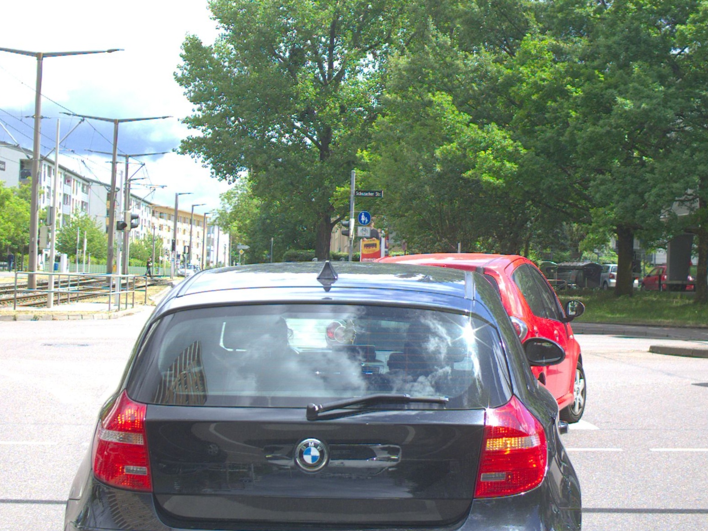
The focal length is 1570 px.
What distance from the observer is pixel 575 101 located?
44.1m

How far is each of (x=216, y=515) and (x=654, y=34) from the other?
116 feet

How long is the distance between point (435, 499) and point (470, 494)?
11 centimetres

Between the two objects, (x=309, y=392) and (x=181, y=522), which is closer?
(x=181, y=522)

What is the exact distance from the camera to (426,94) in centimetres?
5312

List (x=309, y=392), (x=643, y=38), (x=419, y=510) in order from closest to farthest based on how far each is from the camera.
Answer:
(x=419, y=510)
(x=309, y=392)
(x=643, y=38)

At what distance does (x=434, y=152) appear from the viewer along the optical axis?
4948cm

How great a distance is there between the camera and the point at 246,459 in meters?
4.73

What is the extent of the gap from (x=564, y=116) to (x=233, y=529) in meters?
40.2

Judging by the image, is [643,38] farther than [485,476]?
Yes

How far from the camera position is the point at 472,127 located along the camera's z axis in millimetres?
44822

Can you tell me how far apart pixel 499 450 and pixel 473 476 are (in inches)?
5.2

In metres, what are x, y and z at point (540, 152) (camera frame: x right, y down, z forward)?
(5.19, -3.13, 43.79)

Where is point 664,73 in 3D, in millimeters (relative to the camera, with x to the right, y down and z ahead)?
(7404, -4540, 37580)

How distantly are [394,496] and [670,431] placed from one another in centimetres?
881

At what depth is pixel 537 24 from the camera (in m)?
51.2

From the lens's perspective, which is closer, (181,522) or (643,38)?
(181,522)

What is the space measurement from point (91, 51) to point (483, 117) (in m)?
23.1

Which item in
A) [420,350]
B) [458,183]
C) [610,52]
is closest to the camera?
[420,350]

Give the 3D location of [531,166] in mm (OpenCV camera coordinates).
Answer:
(4921, -2711, 43584)

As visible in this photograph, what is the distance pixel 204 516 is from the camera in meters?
4.67

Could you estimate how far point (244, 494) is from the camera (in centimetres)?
463

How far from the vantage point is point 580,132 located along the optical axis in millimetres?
42858
